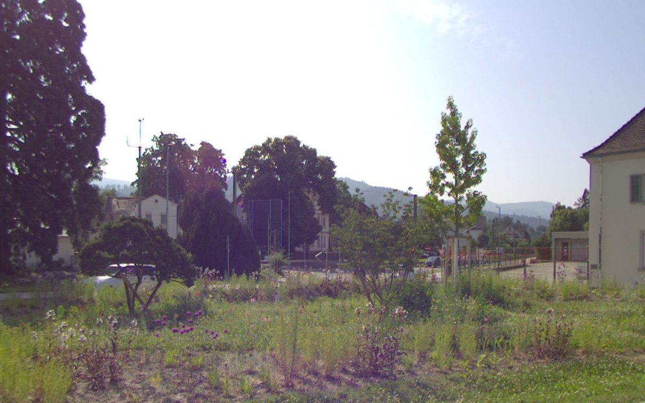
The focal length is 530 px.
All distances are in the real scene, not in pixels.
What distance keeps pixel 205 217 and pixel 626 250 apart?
1169 inches

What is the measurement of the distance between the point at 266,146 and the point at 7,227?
4566 cm

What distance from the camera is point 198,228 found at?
4161 cm

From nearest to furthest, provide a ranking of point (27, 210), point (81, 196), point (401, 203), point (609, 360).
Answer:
point (609, 360) < point (401, 203) < point (27, 210) < point (81, 196)

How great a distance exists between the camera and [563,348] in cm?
820

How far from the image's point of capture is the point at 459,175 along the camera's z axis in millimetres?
16568

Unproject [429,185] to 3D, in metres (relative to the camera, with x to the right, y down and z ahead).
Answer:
(3.40, -0.47, 17.96)

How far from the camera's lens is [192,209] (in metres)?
43.2

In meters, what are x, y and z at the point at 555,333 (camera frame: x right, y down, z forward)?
(3.37, 1.87, 8.08)

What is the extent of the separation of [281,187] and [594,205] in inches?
1823

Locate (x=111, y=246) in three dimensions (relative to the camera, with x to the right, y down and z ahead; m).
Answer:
(-4.62, 0.92, 11.09)

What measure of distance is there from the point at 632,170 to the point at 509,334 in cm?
3332

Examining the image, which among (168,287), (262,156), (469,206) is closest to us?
(168,287)

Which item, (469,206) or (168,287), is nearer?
(168,287)

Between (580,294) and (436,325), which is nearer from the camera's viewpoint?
(436,325)

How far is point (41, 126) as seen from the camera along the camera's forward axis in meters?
35.1

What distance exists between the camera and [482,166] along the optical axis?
17419mm

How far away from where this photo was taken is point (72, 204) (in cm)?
3538

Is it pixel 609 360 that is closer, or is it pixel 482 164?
pixel 609 360

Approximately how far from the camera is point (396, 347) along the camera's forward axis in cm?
790

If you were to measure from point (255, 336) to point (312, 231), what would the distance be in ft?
237

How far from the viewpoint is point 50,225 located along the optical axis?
34158 mm

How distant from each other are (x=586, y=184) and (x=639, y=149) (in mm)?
3524
